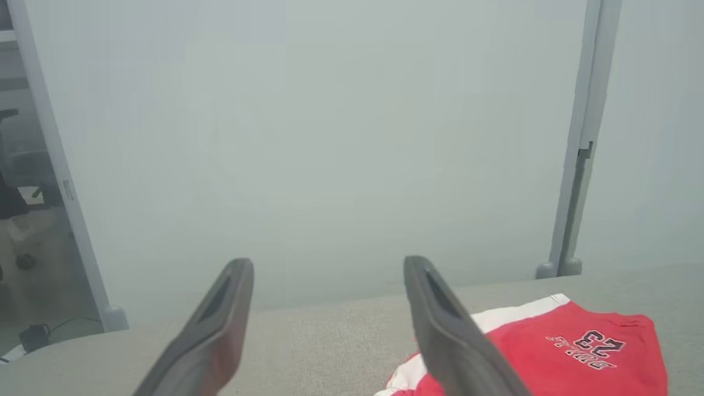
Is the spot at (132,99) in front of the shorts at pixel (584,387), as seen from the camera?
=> No.
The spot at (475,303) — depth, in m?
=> The depth is 0.461 m.
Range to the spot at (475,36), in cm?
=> Maybe 70.6 cm.
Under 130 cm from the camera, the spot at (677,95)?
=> Yes.
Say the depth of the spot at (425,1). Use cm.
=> It's about 67.2 cm away.
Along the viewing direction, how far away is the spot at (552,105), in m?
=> It's 0.768 m away.
